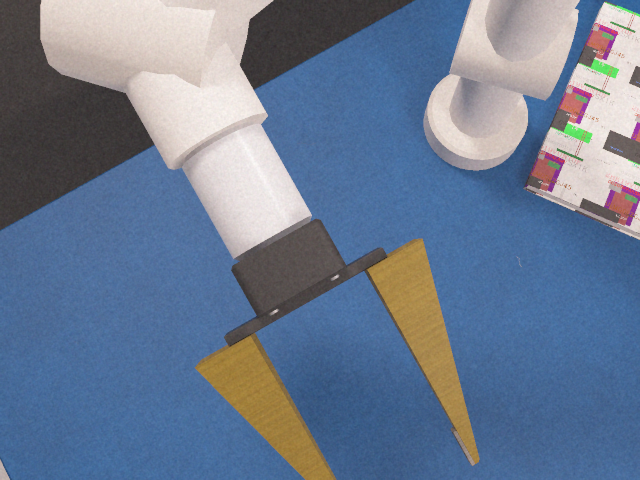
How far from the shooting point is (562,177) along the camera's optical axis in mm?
757

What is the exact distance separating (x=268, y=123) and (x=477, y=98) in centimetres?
21.9

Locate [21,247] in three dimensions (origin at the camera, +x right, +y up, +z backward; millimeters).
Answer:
(-289, -7, -742)

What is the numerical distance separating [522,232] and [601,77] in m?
0.19

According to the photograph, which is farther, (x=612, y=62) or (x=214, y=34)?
(x=612, y=62)

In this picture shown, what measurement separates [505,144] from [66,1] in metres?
0.48

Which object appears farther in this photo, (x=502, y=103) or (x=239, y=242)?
(x=502, y=103)

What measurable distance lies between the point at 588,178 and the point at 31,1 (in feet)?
2.03

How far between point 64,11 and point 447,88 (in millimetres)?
470

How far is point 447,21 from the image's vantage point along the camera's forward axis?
82.2 cm

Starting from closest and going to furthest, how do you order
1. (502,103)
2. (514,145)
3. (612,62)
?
1. (502,103)
2. (514,145)
3. (612,62)

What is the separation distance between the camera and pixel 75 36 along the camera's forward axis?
36.7cm

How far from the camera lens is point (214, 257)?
0.74 meters

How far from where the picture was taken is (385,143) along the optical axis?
2.558ft

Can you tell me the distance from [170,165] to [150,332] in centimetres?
36.5

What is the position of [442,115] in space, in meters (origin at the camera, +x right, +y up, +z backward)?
(0.120, 0.122, -0.751)

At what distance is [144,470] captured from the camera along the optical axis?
26.92 inches

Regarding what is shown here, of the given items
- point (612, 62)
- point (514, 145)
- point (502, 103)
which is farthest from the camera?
point (612, 62)

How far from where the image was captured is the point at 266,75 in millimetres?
1287

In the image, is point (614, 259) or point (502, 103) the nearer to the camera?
point (502, 103)

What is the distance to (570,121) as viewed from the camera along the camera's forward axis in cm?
77.5

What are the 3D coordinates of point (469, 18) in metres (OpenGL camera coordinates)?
(0.116, 0.172, -0.597)

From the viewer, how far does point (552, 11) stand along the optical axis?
1.716 ft
